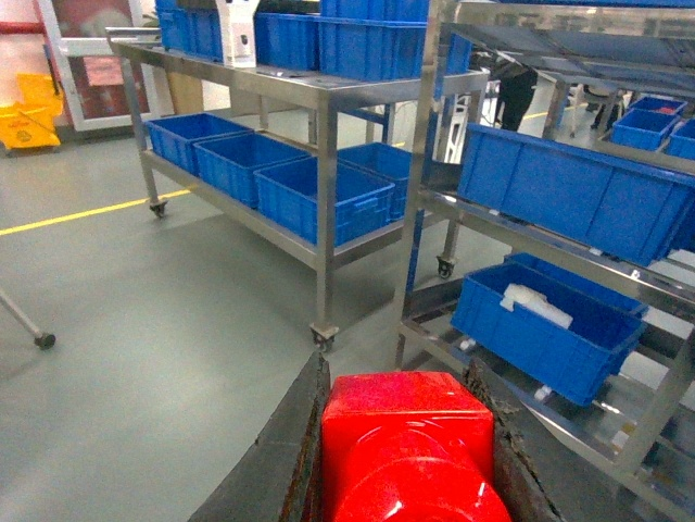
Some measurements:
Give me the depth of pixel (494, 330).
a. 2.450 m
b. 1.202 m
b.
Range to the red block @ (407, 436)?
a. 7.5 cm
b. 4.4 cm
a.
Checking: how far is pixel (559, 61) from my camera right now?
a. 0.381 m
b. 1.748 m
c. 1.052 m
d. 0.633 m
c.
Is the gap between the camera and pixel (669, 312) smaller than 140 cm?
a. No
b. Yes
b.
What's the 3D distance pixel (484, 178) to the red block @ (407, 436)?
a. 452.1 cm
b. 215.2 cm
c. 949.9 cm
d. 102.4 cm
d.
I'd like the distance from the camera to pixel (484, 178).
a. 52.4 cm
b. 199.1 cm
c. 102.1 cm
c.
